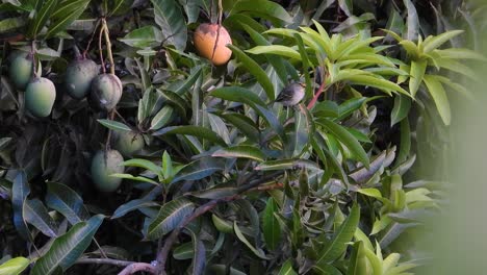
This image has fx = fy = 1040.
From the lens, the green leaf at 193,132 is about 2.4 meters away.
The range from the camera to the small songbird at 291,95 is 2.3 meters.
